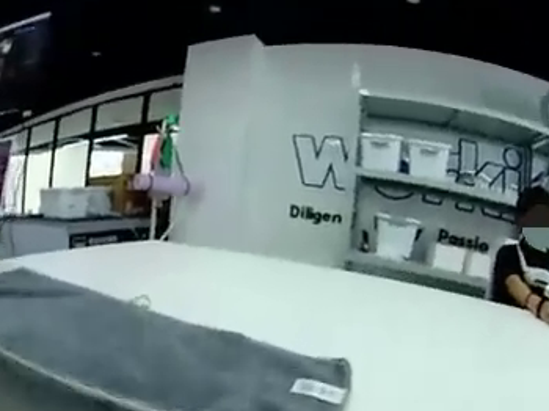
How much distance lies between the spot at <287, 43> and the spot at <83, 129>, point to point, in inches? approximately 132.3 in
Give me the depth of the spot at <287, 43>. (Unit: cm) approximately 301.5 cm
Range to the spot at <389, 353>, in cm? approximately 42.6 cm
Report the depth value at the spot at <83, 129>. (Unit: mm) approximately 4466 mm
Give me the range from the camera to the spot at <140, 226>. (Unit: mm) approximately 2836 mm
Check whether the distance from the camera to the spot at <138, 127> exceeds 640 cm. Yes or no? no
